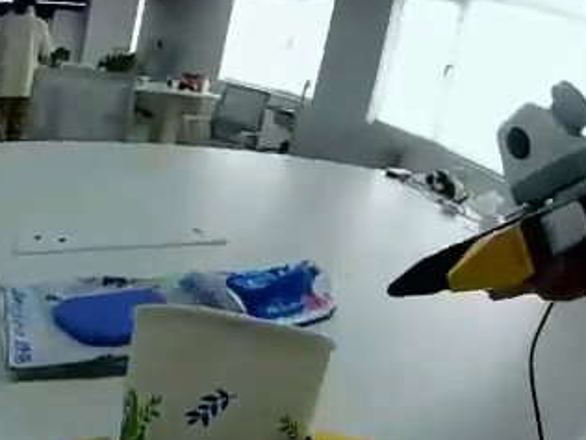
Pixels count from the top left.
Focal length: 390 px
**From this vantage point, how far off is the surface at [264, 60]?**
around 3.90 metres

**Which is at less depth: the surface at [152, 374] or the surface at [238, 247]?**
the surface at [152, 374]

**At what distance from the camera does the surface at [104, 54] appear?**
around 4.94 metres

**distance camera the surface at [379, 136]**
around 2.83 metres

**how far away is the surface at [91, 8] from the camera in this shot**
around 4.56 metres

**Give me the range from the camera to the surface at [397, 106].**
around 2.75 metres

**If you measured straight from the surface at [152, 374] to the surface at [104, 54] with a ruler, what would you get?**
around 6.07 metres

